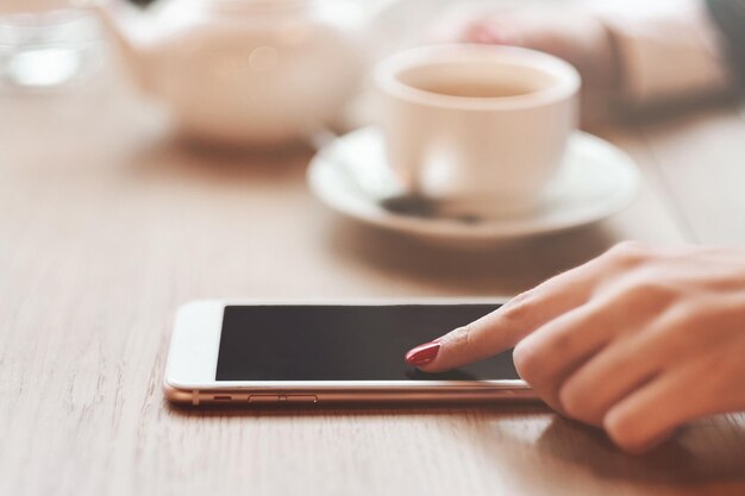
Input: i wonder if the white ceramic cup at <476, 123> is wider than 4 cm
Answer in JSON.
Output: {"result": true}
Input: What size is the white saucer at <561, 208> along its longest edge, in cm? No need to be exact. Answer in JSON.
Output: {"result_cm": 14}
